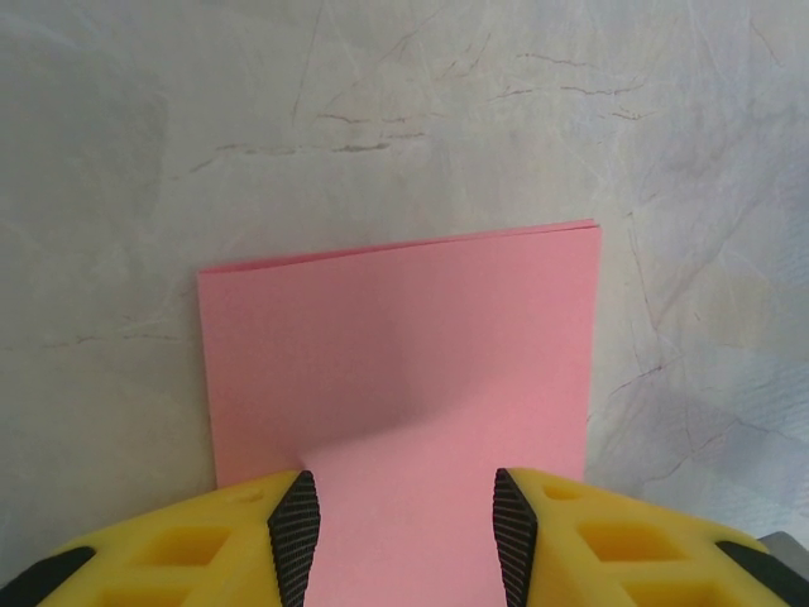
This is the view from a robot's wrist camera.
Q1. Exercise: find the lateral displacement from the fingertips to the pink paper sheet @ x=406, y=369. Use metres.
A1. 0.001 m right

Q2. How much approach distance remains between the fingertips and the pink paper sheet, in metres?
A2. approximately 0.016 m

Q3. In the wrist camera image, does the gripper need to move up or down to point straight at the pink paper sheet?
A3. up

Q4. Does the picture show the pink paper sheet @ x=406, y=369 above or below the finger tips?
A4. above

